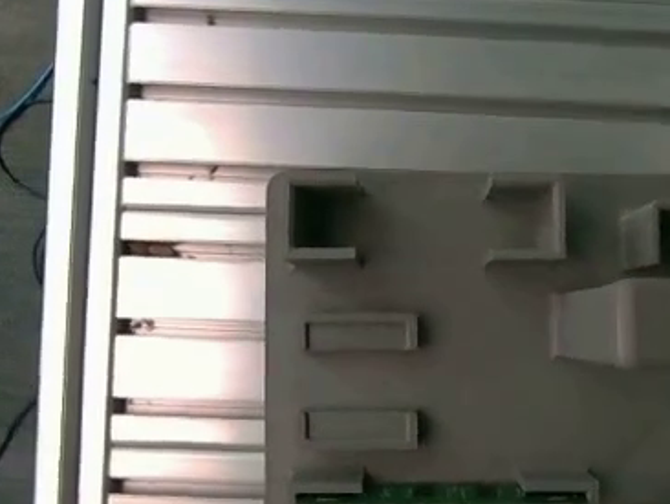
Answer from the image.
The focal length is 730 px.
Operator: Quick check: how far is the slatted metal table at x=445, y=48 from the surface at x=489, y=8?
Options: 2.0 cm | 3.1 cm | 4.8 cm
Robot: 3.1 cm
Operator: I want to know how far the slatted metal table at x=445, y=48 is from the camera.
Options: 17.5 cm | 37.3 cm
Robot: 37.3 cm
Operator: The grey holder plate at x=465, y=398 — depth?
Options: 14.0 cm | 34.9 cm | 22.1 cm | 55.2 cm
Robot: 34.9 cm
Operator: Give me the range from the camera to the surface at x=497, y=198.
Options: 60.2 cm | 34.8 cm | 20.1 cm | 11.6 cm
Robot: 34.8 cm
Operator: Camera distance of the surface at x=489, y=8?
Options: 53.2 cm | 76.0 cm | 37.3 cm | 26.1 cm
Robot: 37.3 cm
